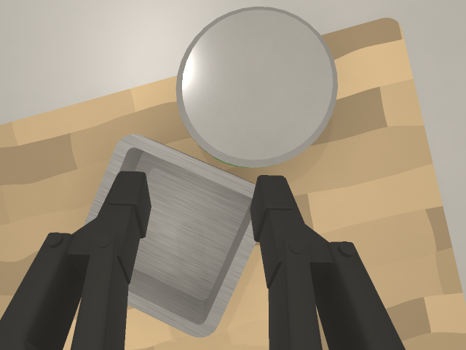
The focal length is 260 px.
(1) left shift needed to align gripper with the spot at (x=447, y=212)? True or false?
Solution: false
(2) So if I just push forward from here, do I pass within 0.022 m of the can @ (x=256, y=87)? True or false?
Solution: false
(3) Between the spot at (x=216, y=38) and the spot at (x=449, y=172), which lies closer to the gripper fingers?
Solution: spot at (x=216, y=38)
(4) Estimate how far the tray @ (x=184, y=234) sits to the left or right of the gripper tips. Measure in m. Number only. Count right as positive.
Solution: -0.011
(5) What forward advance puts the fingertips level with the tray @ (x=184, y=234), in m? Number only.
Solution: 0.023
